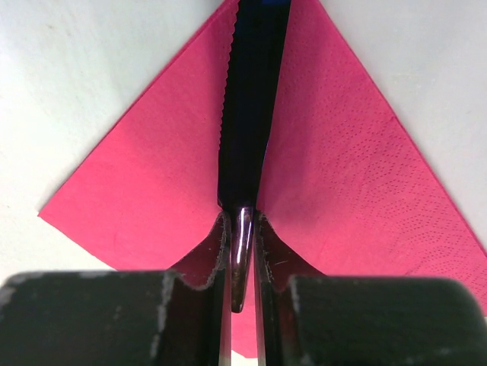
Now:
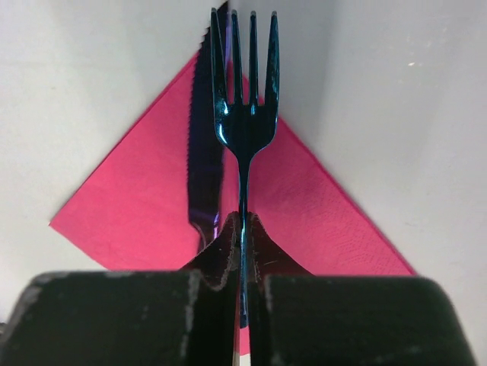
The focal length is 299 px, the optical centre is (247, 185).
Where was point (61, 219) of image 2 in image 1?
[54, 206]
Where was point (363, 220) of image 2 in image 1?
[439, 189]
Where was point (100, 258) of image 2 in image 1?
[103, 252]
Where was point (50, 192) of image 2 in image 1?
[42, 173]
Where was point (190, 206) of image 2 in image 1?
[222, 181]
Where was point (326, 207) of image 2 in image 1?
[395, 174]
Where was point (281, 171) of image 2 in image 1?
[348, 129]
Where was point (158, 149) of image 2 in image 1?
[188, 106]
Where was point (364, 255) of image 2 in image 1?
[430, 233]
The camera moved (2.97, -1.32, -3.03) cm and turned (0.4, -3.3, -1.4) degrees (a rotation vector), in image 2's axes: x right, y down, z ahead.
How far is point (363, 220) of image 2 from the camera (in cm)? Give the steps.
Match in image 1: (439, 189)
Lens distortion: small
Without the rotation = (439, 189) rotated by (-0.4, 3.3, 1.4) degrees = (464, 196)
Parallax in x = 464 − 363 = 101 px
Pixels from centre = 464 − 247 = 217 px
Depth = (focal length × move right − pixels from centre × move ahead) ÷ parallax = (299 × 2.97 − 217 × (-3.03)) ÷ 101 = (888.03 − (-657.51)) ÷ 101 = 1545.54 ÷ 101 = 15.3 cm
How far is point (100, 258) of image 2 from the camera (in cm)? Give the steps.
Match in image 1: (103, 252)
Lens distortion: small
Without the rotation = (103, 252) rotated by (-0.4, 3.3, 1.4) degrees = (122, 249)
Parallax in x = 122 − 100 = 22 px
Pixels from centre = 122 − 247 = -125 px
Depth = (focal length × move right − pixels from centre × move ahead) ÷ parallax = (299 × 2.97 − (-125) × (-3.03)) ÷ 22 = (888.03 − 378.75) ÷ 22 = 509.28 ÷ 22 = 23.1 cm
